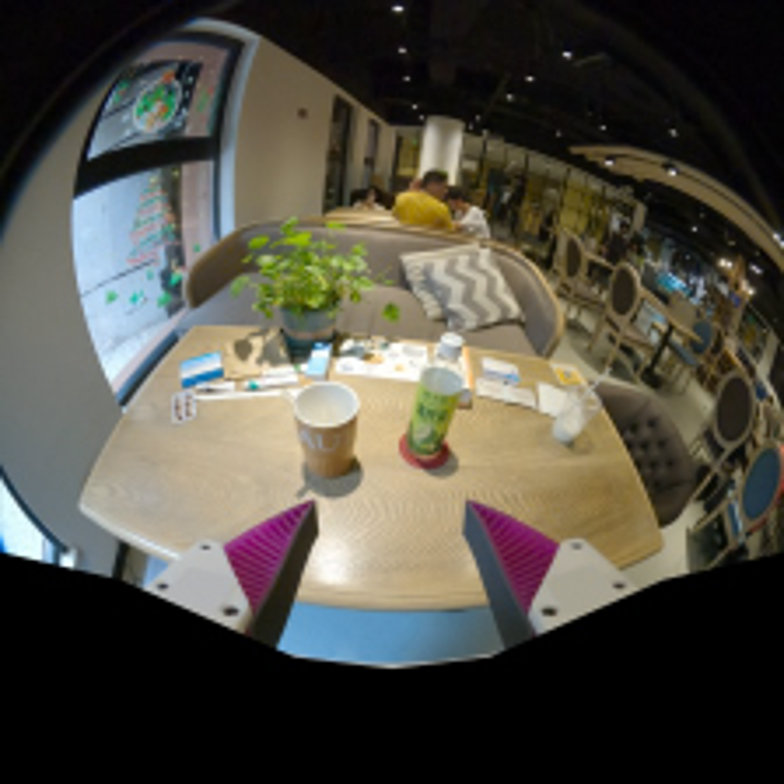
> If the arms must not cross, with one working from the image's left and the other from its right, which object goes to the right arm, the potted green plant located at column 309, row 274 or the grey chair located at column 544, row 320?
the grey chair
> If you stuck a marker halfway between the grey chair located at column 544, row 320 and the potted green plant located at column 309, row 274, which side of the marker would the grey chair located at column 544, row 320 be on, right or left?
right
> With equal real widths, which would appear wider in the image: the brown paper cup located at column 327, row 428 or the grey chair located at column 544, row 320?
the brown paper cup
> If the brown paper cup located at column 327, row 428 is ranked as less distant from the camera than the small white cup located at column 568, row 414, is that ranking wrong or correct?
correct
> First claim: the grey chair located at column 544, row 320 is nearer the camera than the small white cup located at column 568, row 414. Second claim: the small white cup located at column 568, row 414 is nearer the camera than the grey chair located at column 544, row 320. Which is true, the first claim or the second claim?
the second claim
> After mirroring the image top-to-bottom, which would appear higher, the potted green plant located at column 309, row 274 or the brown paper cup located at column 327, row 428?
the brown paper cup
